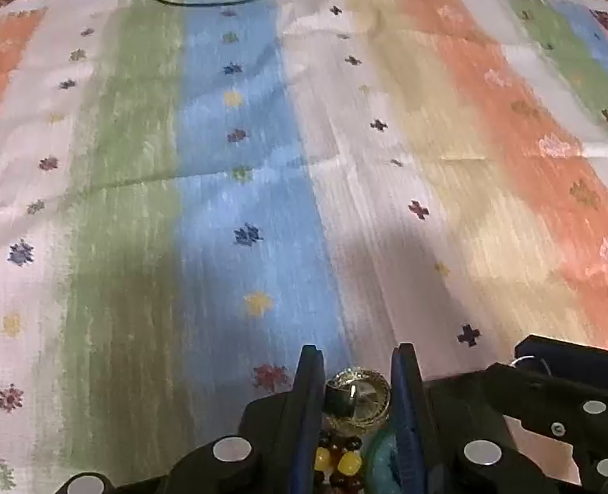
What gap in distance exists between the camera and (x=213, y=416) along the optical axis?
11.22 inches

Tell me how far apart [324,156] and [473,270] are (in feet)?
0.536

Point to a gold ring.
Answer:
[361,398]

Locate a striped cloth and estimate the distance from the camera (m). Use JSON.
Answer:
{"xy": [162, 215], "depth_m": 0.377}

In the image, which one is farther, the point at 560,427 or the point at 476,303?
the point at 476,303

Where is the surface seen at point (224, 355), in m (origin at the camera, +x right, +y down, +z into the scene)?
(-0.054, 0.072, 0.312)

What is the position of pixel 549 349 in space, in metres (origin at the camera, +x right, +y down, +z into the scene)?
(0.089, 0.038, 0.155)

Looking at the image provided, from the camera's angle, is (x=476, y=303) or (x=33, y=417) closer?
(x=33, y=417)

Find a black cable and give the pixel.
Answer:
[208, 3]

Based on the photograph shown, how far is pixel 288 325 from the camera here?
328 mm

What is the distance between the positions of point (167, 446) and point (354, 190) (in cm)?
24.9

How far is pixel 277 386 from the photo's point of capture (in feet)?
0.987

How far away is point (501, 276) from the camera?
35.7 cm

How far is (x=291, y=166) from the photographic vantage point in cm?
41.3

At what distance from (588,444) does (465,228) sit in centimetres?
29.4

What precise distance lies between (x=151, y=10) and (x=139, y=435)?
0.538 meters

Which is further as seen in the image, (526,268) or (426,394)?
(526,268)

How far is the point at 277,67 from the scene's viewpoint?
19.80 inches

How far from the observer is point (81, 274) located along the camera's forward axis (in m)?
0.338

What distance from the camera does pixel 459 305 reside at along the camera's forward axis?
33.7cm
